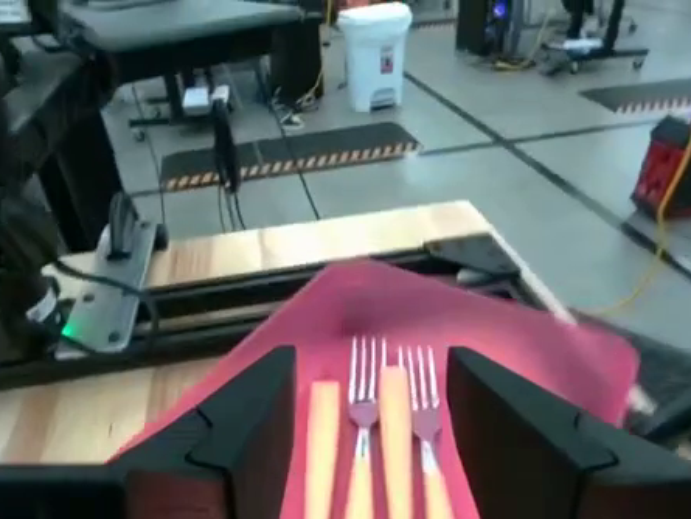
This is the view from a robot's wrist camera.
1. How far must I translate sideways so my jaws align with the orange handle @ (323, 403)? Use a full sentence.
To line the gripper up with the orange handle @ (323, 403), it needs to move 1.2 cm left.
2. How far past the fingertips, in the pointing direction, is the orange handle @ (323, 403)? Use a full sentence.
Measured along the approach axis, the fingertips are short of the orange handle @ (323, 403) by 16.7 cm.
